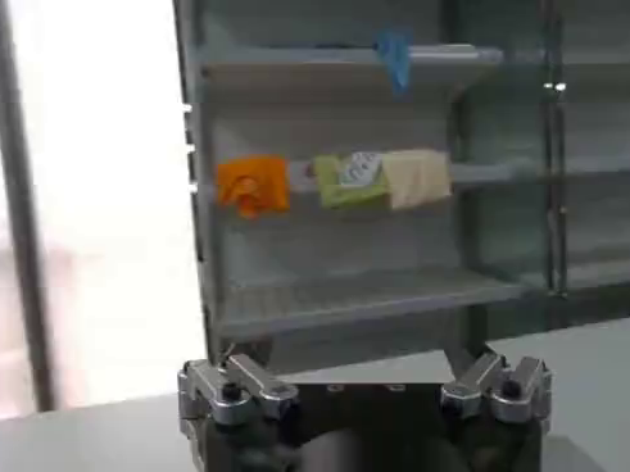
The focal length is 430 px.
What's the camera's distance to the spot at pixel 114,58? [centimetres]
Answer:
160.0 centimetres
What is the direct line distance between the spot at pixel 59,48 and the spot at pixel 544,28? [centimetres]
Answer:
162.6 centimetres
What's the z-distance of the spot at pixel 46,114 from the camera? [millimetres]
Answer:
1589 millimetres
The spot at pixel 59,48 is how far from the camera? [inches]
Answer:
62.3 inches
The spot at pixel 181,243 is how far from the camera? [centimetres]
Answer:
164.9 centimetres
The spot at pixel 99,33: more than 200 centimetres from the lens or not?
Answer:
no
